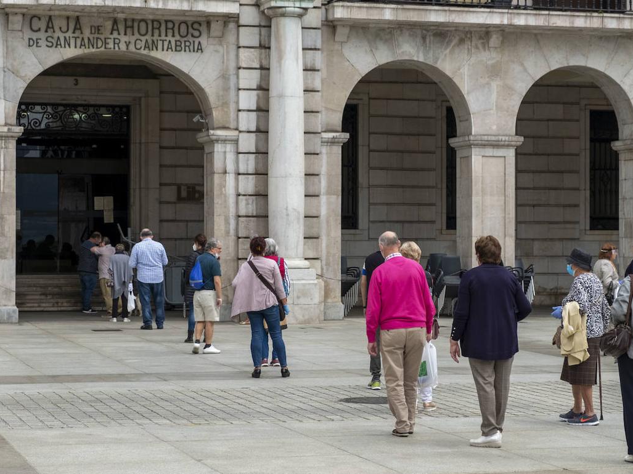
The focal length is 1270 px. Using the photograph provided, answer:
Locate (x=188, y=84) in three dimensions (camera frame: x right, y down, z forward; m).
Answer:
(-2.33, -2.78, 23.07)

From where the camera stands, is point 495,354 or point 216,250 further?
point 216,250

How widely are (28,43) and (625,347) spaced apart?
14.9 m

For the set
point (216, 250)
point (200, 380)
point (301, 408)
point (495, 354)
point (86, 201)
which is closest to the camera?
point (495, 354)

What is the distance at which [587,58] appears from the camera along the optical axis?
80.6ft

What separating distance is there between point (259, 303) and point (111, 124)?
47.4 ft

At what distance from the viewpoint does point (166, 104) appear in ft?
89.0

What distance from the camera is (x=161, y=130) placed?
1068 inches

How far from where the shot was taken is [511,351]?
387 inches

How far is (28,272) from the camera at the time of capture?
27.2 m

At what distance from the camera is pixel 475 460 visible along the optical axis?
918 cm

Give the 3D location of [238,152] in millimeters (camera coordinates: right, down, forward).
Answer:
(-1393, -1520, 22768)

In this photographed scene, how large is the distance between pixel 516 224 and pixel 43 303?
1057 centimetres

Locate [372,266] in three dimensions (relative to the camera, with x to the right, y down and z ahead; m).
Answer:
(0.63, 0.33, 14.30)

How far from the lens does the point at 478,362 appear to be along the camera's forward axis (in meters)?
9.86

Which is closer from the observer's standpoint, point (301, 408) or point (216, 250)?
point (301, 408)

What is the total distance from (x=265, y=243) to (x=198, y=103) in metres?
12.5

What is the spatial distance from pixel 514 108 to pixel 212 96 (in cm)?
583

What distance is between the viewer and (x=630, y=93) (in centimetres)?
2471

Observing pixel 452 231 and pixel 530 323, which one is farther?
pixel 452 231

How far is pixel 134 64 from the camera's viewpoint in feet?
88.4

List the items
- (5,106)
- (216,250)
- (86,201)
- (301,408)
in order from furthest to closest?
1. (86,201)
2. (5,106)
3. (216,250)
4. (301,408)

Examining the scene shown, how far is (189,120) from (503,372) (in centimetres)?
1823
